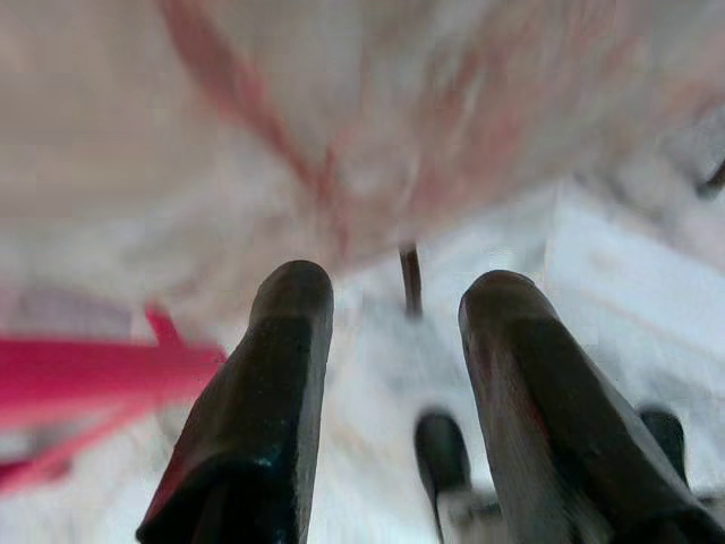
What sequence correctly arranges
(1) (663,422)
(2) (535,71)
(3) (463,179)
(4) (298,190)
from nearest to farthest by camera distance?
(2) (535,71) < (4) (298,190) < (3) (463,179) < (1) (663,422)

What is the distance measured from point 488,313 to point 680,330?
2.294ft

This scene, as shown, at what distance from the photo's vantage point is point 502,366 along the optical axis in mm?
76

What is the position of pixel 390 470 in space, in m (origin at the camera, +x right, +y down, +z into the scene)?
(0.039, 0.280, 0.654)

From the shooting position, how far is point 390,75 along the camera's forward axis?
18.1cm

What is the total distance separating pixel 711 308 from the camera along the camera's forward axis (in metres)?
0.638

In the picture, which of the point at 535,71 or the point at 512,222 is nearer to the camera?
the point at 535,71

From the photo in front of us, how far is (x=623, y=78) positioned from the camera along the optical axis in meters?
0.262

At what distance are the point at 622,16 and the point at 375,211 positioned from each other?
179 millimetres

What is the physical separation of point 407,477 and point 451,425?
10.0 cm

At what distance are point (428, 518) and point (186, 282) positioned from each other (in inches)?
20.25

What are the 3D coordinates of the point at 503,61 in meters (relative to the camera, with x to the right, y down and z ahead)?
(0.063, -0.096, 0.201)

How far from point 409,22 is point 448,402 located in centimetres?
57.9

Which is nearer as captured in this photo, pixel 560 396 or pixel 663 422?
pixel 560 396

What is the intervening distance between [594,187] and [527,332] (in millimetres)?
693

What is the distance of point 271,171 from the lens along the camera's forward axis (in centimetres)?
21.8

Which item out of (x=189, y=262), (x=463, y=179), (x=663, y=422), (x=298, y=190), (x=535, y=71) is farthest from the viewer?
(x=663, y=422)

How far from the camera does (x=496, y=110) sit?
0.244 metres

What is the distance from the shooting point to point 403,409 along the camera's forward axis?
663 mm

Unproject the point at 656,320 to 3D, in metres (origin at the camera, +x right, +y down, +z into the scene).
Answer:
(0.419, 0.062, 0.644)

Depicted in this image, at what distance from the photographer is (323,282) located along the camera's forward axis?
10.3 centimetres

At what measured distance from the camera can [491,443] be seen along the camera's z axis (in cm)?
8.7

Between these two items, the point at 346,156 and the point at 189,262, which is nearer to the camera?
the point at 346,156
